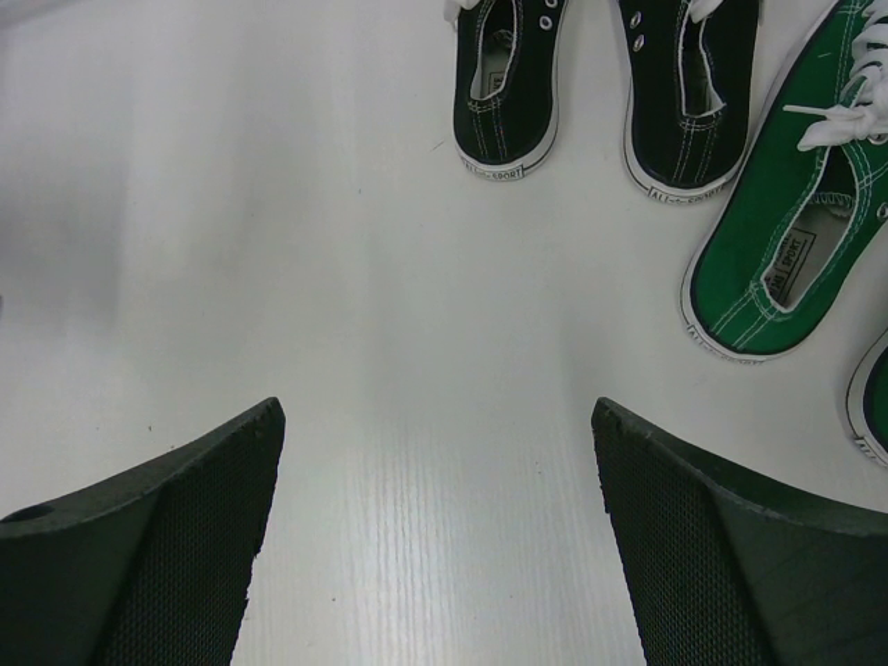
Straight-line distance, gripper fingertips to the green shoe at <806, 208>, in centimeters?
approx. 23.1 cm
Say whether the green sneaker at <867, 391> is less than 40 cm from the pincer tips. Answer yes or no.
yes
After going 36 cm forward, am I still short of the black canvas sneaker at <507, 38>? Answer yes or no.
no
right of the claw: the black canvas sneaker at <507, 38>? Answer yes or no.
yes
